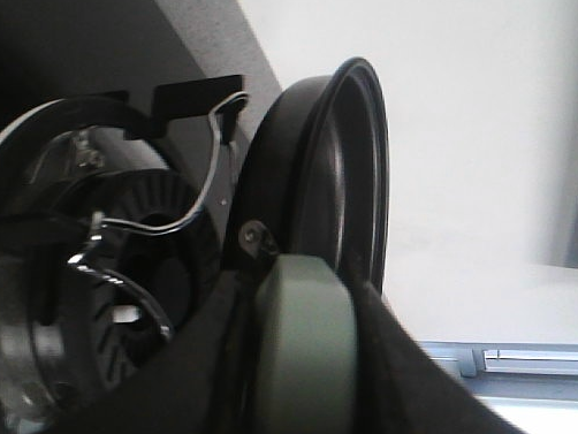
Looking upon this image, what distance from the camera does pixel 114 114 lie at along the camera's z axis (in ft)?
0.86

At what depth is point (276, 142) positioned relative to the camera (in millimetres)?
167

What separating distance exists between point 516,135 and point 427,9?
18.0 cm

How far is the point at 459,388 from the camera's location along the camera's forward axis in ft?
0.26

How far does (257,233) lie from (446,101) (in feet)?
1.30

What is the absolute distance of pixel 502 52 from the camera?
444 millimetres

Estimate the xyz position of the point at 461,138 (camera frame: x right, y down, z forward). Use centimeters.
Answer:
(16.8, -7.6, 54.8)

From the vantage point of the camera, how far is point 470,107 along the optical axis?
508mm

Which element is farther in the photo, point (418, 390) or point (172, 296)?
point (172, 296)

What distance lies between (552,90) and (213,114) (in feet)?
1.12

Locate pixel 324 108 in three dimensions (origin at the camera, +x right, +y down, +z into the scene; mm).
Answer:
(11, -33, 171)

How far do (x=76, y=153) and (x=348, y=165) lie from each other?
0.396 feet

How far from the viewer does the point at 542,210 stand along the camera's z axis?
2.155 feet

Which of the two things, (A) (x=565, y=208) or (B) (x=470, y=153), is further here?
(A) (x=565, y=208)

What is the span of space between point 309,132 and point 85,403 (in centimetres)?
13.6

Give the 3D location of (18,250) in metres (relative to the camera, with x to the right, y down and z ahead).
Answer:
(-0.096, 0.012, 0.205)

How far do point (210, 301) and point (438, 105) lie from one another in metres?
0.45

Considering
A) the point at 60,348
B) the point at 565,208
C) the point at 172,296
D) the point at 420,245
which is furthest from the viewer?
the point at 420,245

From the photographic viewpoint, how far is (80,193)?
9.11 inches

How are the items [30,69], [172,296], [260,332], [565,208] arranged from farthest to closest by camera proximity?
[565,208], [172,296], [30,69], [260,332]

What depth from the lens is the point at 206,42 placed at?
15.00 inches

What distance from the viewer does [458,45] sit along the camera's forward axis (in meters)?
0.44

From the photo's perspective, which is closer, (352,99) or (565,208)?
(352,99)
